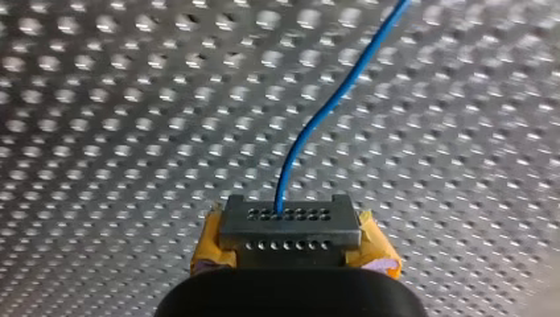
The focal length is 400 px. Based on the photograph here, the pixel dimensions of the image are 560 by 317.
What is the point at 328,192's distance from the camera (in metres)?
0.272

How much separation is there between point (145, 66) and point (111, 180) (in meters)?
0.095

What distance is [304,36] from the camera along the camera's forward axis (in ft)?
0.656

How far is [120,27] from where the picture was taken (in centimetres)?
20.1

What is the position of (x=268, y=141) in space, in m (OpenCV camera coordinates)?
(-0.008, -0.017, 0.245)

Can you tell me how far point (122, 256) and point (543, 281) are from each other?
0.348 metres

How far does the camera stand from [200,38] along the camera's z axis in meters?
0.203

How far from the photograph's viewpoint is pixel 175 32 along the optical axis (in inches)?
7.93

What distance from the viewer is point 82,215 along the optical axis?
29.7cm

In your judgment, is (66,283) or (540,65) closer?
(540,65)

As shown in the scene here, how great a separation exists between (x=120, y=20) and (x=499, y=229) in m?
0.279

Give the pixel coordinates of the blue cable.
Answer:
[330,106]

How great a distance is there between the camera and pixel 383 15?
192 mm

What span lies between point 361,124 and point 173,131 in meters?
0.113

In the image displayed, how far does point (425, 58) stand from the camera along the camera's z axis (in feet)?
0.674

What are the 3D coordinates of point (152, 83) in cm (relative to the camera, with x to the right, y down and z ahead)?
(-7.2, -4.8, 22.1)

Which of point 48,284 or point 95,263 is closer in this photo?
point 95,263

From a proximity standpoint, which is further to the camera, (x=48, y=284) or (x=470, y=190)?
(x=48, y=284)

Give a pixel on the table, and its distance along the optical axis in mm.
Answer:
(99,132), 246 mm
